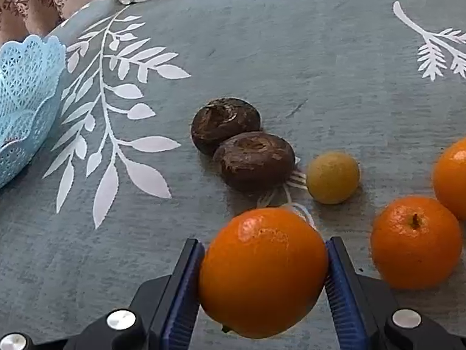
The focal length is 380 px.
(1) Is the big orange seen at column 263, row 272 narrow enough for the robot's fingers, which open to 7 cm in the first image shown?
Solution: Yes.
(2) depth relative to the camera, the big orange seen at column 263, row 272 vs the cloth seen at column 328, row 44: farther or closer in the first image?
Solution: closer
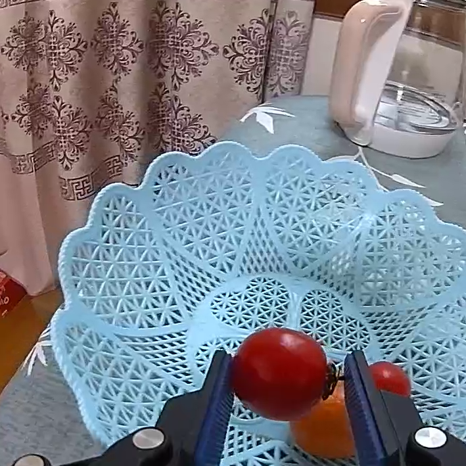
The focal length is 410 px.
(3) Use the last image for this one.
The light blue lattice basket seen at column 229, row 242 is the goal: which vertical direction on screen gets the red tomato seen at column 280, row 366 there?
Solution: up
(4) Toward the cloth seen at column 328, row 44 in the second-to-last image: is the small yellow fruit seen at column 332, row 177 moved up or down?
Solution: up
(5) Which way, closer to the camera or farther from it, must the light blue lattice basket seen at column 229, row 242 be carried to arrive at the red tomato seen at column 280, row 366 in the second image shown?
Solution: closer
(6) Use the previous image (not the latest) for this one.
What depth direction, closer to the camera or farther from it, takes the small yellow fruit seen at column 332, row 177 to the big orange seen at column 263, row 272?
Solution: closer
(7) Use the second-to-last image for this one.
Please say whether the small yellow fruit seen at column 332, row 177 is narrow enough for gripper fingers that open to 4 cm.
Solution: Yes.
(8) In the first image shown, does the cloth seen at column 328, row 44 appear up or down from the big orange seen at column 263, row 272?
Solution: up
